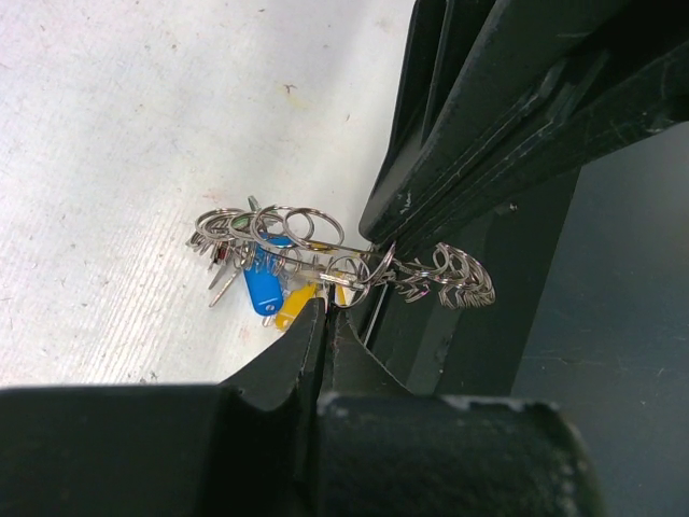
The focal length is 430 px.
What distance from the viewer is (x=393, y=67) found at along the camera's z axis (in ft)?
1.128

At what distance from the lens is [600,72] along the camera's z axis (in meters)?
0.084

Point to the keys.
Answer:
(261, 282)

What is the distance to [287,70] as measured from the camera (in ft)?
1.050

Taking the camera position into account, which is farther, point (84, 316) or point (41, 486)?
point (84, 316)

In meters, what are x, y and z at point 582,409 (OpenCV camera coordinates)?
(0.218, 0.133, 0.379)

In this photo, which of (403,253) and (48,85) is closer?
(403,253)

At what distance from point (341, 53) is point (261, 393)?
0.321 metres

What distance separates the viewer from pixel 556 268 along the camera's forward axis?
0.378 meters

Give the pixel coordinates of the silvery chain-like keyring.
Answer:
(447,276)

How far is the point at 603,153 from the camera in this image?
9.3cm

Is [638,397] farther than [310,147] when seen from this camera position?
Yes

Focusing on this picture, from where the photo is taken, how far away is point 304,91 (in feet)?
1.059

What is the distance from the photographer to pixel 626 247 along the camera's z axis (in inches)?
15.77

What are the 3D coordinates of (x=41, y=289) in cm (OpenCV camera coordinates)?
(-19.6, 1.7, 27.3)

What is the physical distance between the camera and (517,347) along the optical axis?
0.362 m

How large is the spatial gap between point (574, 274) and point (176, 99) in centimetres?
36.3

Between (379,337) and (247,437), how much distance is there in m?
0.294
